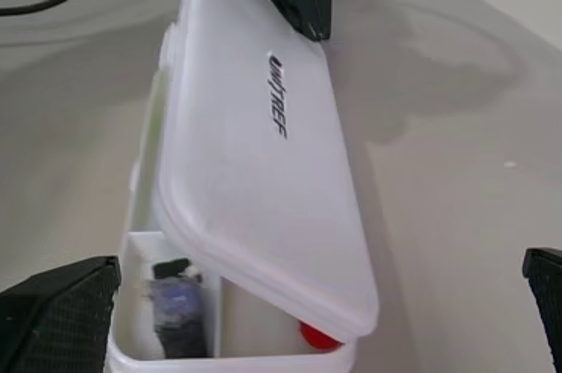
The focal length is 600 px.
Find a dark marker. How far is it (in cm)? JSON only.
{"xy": [175, 313], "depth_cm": 21.1}
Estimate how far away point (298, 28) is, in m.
0.297
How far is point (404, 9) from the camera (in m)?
0.431
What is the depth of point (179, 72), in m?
0.203
